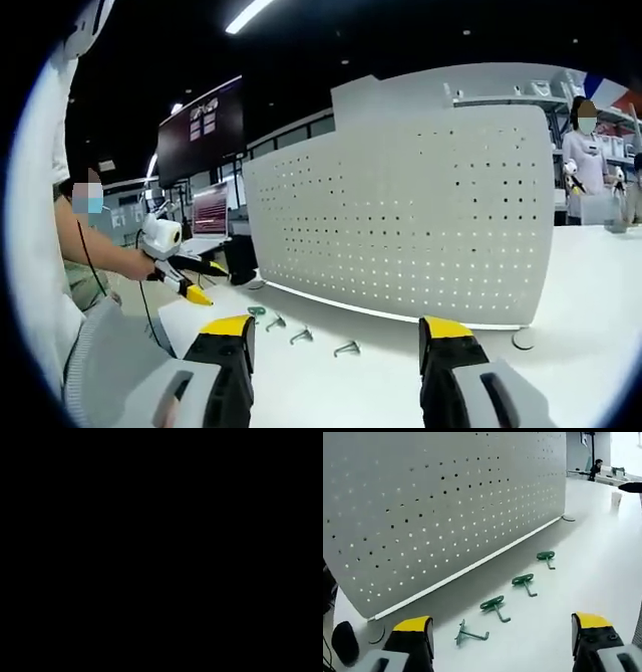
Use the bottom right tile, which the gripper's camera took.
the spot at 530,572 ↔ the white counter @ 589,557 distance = 0.167 metres.
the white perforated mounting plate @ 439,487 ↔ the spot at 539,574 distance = 0.257 metres.
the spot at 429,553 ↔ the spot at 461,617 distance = 0.128 metres.
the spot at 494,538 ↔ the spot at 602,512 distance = 0.588 metres.
